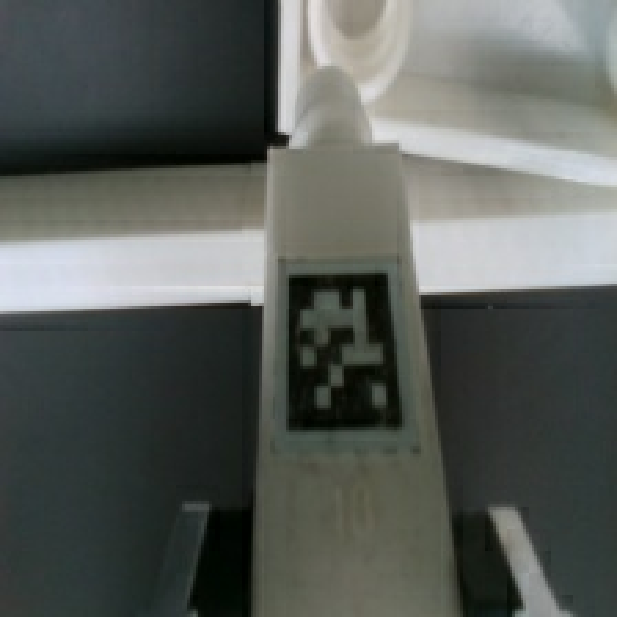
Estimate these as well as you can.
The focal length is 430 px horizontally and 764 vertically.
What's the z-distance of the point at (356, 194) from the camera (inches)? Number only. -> 3.3
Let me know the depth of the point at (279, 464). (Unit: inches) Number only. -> 2.6
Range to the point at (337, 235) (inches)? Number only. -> 3.2
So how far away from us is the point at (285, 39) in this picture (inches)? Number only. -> 5.6
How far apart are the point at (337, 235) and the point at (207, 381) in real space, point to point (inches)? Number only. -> 6.8
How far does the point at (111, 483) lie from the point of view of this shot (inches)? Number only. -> 10.7
